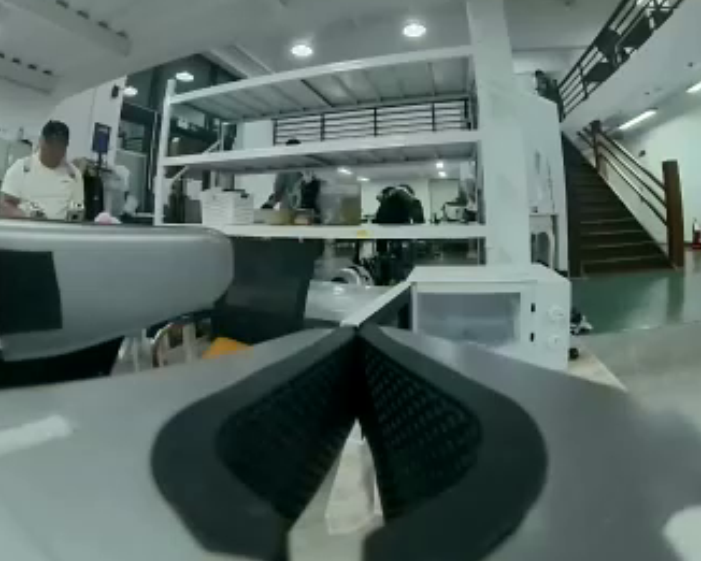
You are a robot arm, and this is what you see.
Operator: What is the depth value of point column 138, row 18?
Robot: Roughly 203 cm
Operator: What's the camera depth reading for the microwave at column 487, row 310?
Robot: Roughly 109 cm
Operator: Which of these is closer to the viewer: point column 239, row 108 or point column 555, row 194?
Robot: Point column 239, row 108
